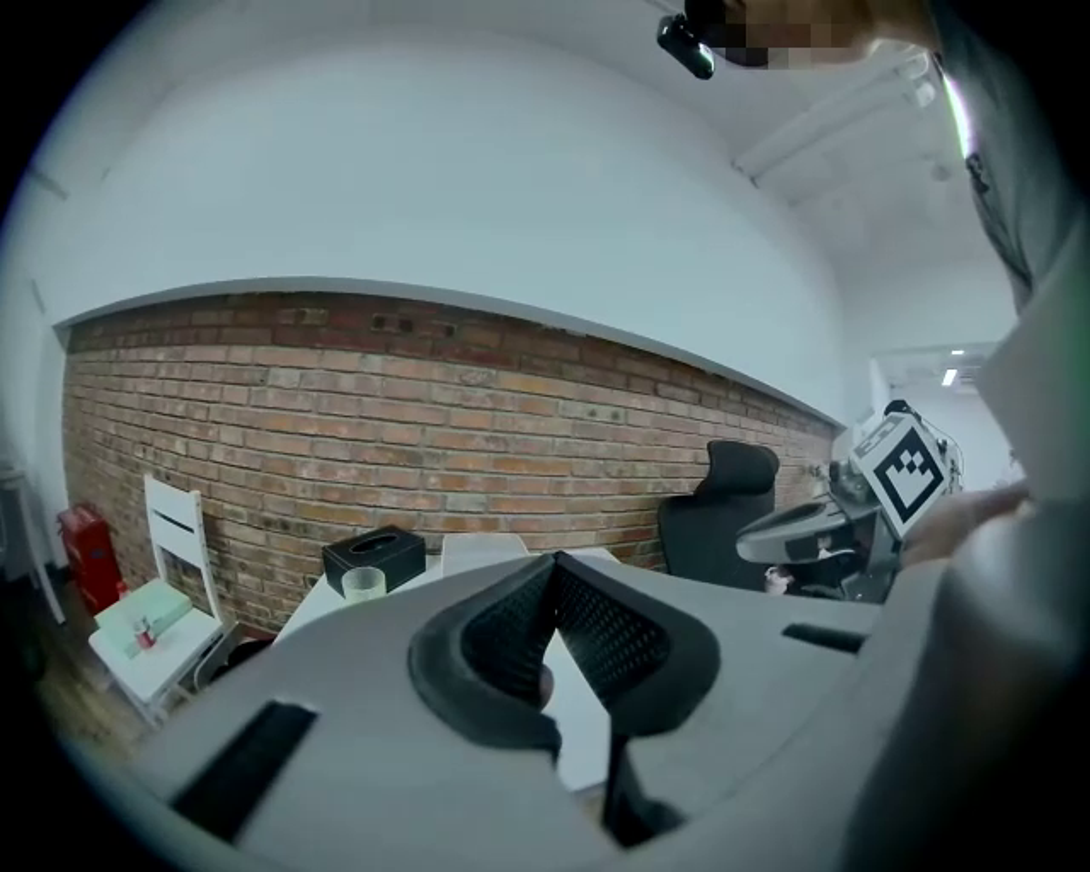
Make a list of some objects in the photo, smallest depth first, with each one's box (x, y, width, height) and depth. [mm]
1. white cup: [341, 567, 46, 38], 359 mm
2. black tissue box: [322, 526, 104, 70], 478 mm
3. black office chair: [657, 441, 123, 150], 676 mm

